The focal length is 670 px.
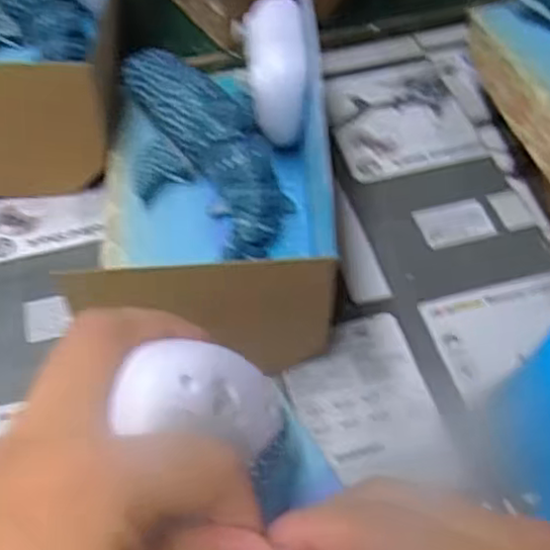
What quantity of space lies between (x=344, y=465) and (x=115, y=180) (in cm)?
27.8

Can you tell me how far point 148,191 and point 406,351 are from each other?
225 millimetres

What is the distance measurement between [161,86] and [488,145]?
0.932 ft

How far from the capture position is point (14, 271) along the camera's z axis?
0.526 m

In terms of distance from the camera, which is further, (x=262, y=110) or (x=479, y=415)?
(x=262, y=110)

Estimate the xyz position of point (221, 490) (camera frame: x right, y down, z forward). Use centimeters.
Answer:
(-1.5, 5.9, 18.1)

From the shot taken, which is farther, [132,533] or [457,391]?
[457,391]

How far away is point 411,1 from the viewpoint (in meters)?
0.783

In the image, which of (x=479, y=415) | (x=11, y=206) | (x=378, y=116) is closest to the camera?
(x=479, y=415)

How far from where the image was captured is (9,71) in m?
0.603

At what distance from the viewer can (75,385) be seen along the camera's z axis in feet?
0.610

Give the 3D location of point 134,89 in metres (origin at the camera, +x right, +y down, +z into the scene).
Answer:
(-0.109, -0.144, 0.524)

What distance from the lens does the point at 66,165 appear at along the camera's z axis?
2.197 ft

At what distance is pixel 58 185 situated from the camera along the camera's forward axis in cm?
66.8

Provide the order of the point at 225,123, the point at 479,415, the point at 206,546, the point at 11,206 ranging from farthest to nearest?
the point at 11,206 > the point at 225,123 > the point at 479,415 > the point at 206,546

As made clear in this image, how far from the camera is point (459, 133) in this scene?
0.602 meters

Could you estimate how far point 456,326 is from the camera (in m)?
0.485

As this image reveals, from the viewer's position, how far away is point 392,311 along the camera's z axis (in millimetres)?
494

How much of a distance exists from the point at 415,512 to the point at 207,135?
35.9 centimetres

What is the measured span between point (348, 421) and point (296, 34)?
0.280 metres

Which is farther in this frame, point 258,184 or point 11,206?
point 11,206

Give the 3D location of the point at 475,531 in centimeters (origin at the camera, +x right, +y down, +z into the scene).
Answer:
(5.4, 6.9, 17.9)

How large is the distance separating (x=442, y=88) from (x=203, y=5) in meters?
0.248
